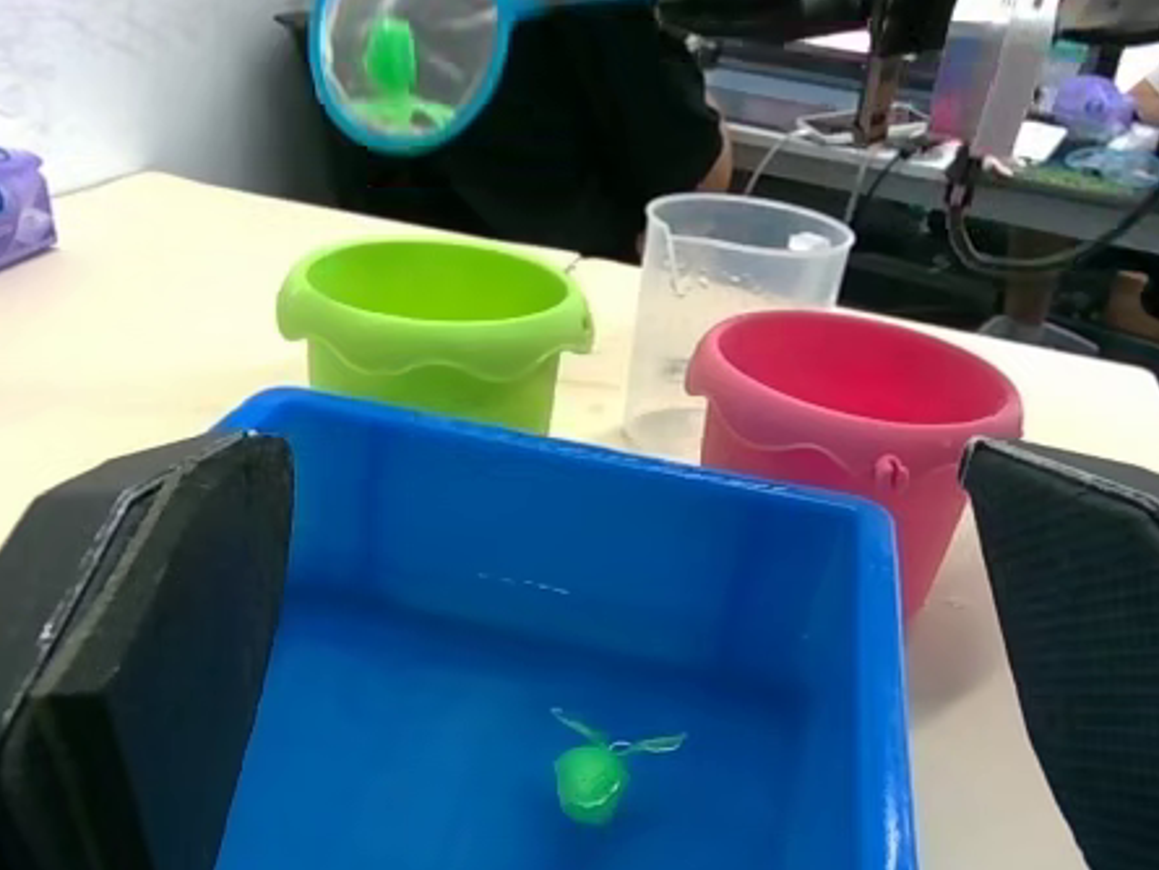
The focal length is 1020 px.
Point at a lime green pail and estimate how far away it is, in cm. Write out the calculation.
Location: (467, 350)
Endpoints: (282, 293), (571, 351)
Span in pixels = sqrt((571 - 282)^2 + (351 - 293)^2) = 295 px
True span ≈ 10.4 cm
Distance from the camera = focal length * true span / span in pixels = 1020 * 10.4 / 295 = 36.0 cm
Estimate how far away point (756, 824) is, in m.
0.252
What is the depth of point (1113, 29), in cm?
35.2
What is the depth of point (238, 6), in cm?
86.0
